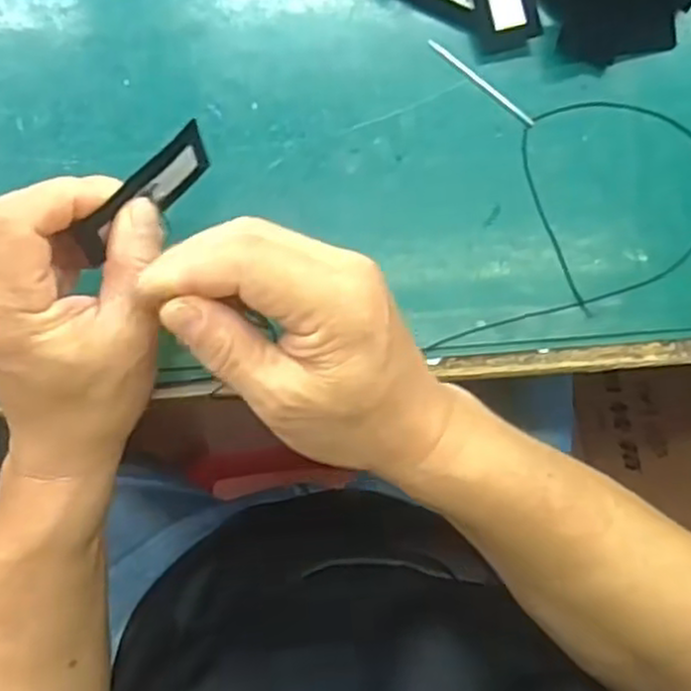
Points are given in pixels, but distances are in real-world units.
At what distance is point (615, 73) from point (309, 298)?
10.29 inches

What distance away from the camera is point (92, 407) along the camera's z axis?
0.312 meters

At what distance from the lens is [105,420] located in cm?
31.8

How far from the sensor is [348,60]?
40.6 centimetres

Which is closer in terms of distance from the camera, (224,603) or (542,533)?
(542,533)

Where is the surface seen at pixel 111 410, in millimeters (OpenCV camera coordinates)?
(-99, 27, 318)

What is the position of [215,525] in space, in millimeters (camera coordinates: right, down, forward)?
(-97, 134, 562)

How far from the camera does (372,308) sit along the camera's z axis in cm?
28.2

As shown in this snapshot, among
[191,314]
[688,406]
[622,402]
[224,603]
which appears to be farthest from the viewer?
[622,402]

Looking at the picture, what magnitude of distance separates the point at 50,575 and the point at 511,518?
0.661ft

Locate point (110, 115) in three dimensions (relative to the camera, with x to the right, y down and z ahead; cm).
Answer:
(-12.3, -12.0, 39.1)

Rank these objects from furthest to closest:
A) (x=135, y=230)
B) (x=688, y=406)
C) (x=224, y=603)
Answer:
(x=688, y=406) → (x=224, y=603) → (x=135, y=230)

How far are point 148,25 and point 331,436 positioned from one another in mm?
248

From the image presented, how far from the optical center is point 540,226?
0.412 meters

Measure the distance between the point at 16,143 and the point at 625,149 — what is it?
1.076 feet

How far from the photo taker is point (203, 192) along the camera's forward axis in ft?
1.289

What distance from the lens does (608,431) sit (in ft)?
3.603

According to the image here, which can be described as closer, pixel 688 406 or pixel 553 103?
pixel 553 103

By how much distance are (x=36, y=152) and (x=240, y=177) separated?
0.346ft

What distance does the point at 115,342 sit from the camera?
31.0cm

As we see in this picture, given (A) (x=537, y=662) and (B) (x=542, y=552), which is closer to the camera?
(B) (x=542, y=552)

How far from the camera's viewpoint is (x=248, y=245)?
27.7 cm

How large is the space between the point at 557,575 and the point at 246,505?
298 millimetres
